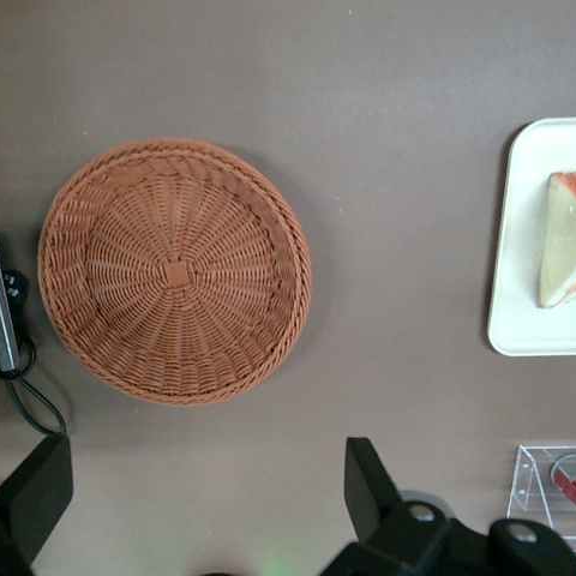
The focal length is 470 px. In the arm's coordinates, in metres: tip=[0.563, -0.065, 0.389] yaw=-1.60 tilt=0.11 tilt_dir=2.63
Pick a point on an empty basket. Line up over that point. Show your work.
Empty basket: pixel (174, 270)
Spot straight below the gripper: (251, 253)
Offset right in the image ≈ -0.089 m
Offset up in the image ≈ -0.021 m
Image right, in the arm's axes = (cos(yaw), sin(yaw)) = (cos(-1.60), sin(-1.60)) = (-0.029, -1.000)
Image up, in the arm's axes = (-sin(yaw), cos(yaw)) = (1.000, -0.029)
Move = offset right × image right + offset up × image up = -0.089 × (-0.029, -1.000) + (-0.021) × (1.000, -0.029) = (-0.018, 0.090) m
New position = tip + move = (0.563, -0.065) + (-0.018, 0.090) = (0.545, 0.025) m
Length of the move = √((-0.018)² + 0.090²) = 0.092 m
Already lined up (within 0.02 m)? 0.092 ≥ 0.02, so no
